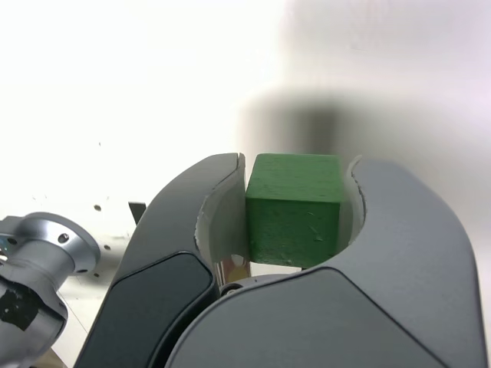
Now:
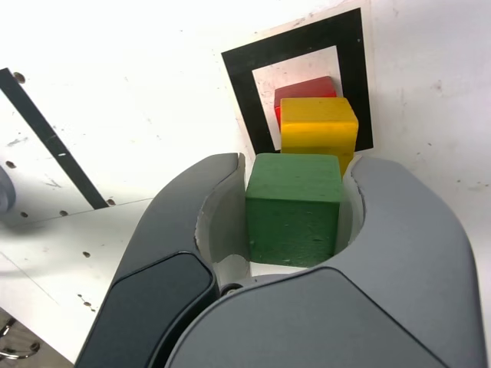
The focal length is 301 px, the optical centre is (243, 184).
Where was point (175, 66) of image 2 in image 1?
hidden
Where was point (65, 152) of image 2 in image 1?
hidden
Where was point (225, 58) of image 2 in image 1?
hidden
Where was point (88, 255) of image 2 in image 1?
hidden
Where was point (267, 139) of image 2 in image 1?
hidden
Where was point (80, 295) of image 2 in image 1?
hidden
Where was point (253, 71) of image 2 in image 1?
hidden
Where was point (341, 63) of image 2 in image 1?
hidden
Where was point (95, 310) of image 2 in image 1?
hidden
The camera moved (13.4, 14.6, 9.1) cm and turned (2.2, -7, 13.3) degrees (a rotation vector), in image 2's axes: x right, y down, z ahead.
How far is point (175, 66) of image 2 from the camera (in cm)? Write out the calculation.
In image 1: hidden, so can't triangulate
Depth ≈ 22.6 cm
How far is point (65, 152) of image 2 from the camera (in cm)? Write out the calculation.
In image 1: hidden, so can't triangulate
Depth ≈ 28.3 cm
